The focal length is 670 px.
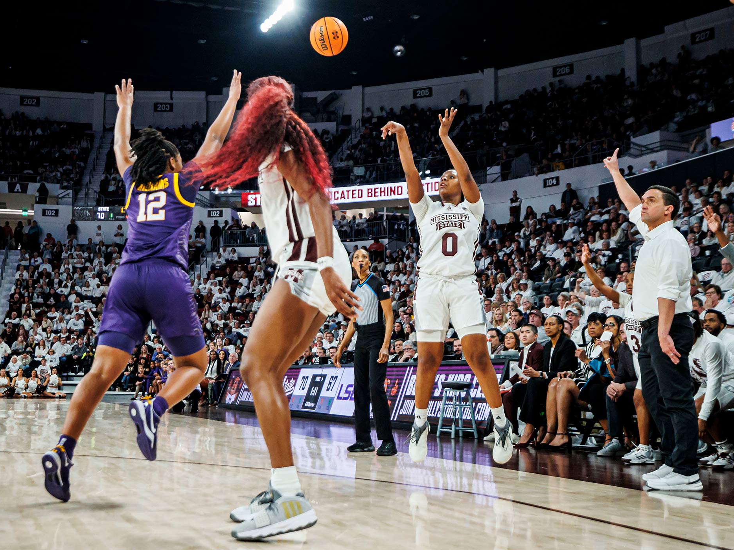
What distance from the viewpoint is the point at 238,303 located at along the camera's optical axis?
67.9ft

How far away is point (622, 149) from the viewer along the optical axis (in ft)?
67.8

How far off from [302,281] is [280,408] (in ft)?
1.76

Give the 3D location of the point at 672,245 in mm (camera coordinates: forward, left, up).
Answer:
(4307, -1955, 187)

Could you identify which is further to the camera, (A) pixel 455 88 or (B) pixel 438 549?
(A) pixel 455 88

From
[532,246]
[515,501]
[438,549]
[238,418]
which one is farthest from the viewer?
[532,246]

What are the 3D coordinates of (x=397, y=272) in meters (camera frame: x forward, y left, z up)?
(19.16, -0.87, 0.07)

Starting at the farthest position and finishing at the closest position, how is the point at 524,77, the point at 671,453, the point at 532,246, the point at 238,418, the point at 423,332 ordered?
the point at 524,77 → the point at 532,246 → the point at 238,418 → the point at 423,332 → the point at 671,453

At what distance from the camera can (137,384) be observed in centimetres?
1577

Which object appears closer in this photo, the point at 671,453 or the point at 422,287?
the point at 671,453

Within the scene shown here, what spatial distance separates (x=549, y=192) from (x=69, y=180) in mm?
19501

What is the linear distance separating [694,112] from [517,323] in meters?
12.9

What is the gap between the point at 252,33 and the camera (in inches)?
989

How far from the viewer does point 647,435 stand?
5841 millimetres

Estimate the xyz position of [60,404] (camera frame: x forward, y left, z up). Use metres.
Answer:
(13.54, 6.19, -2.61)

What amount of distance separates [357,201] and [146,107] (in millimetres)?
12469

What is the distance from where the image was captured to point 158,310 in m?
3.57

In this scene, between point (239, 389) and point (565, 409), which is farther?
point (239, 389)

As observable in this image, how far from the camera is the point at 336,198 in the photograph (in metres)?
25.3

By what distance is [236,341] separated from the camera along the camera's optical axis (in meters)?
17.1

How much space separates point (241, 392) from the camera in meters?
13.5

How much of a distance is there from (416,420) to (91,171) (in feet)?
91.5

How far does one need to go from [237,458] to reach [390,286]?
43.4 feet
